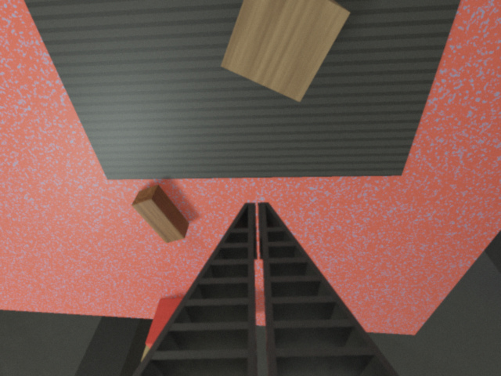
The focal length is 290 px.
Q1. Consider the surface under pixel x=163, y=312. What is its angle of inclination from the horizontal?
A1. 90°

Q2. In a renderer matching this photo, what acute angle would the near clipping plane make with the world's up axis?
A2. 51°

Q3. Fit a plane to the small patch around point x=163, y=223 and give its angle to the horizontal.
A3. 0°

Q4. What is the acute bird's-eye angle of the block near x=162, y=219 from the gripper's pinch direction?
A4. 69°

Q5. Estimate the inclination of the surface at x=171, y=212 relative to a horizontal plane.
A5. 90°

